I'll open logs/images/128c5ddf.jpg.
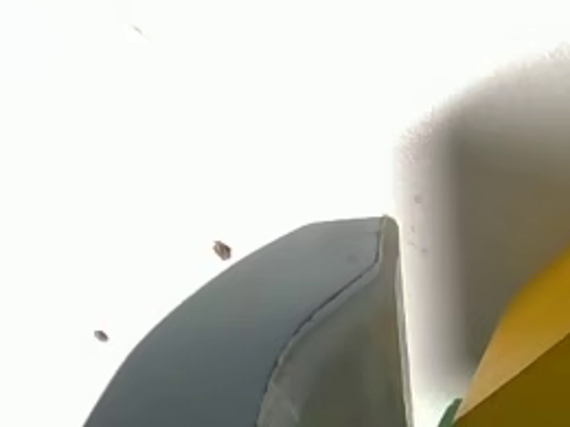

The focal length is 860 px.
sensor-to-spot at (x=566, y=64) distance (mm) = 140
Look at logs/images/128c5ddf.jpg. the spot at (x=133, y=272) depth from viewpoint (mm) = 218
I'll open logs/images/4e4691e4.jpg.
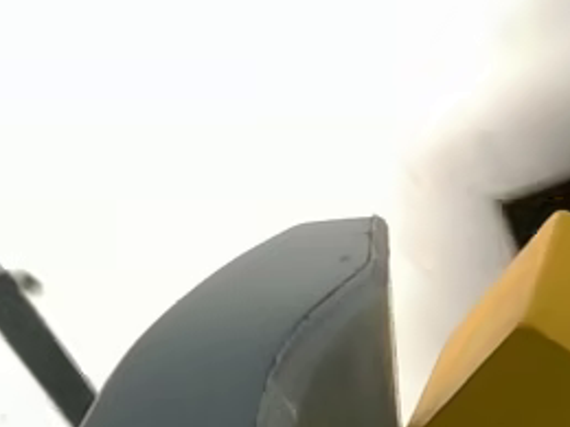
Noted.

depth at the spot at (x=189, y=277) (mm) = 307
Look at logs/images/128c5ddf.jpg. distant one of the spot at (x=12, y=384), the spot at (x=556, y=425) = spot at (x=12, y=384)
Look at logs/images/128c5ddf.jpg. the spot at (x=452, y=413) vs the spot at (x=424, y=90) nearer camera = spot at (x=424, y=90)
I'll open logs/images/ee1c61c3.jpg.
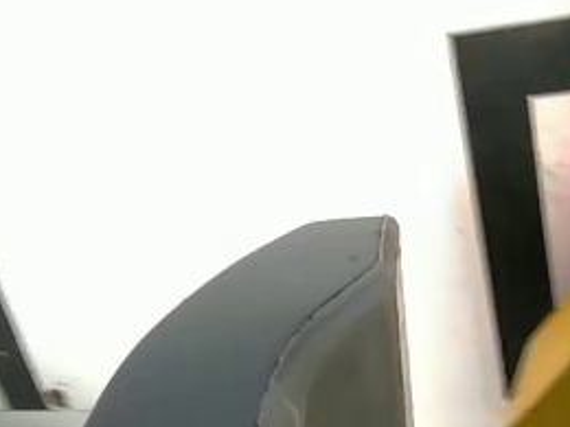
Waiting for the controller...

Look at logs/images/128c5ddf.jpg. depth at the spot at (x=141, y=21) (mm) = 177
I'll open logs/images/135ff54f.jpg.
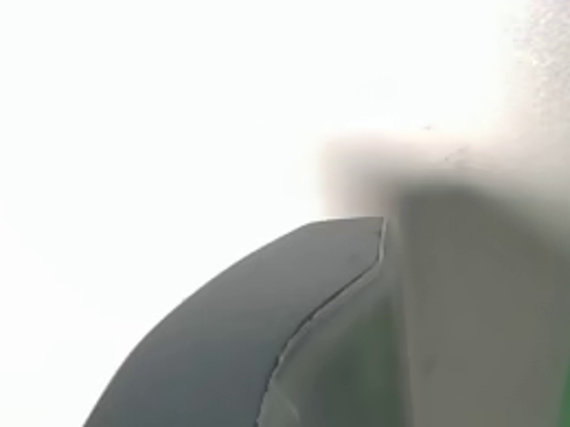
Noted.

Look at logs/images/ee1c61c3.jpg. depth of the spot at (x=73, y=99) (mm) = 266
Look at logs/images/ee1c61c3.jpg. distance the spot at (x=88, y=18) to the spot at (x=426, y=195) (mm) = 107
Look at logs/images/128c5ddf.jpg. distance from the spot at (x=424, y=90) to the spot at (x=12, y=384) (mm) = 178
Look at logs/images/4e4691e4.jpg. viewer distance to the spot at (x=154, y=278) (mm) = 311
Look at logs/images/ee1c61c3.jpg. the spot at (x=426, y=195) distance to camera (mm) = 233
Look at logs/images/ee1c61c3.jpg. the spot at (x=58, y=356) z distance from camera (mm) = 308
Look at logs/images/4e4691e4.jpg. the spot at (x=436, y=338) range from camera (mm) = 297
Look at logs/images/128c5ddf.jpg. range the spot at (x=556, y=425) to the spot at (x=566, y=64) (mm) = 59
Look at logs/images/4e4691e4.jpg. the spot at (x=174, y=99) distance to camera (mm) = 282
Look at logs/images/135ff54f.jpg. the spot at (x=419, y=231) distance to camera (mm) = 165
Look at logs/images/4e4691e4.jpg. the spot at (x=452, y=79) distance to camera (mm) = 260
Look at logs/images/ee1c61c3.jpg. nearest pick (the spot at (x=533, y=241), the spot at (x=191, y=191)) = spot at (x=533, y=241)
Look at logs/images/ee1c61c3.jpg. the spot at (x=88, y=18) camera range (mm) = 255
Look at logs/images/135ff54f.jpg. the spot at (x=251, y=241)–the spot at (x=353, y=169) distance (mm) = 30
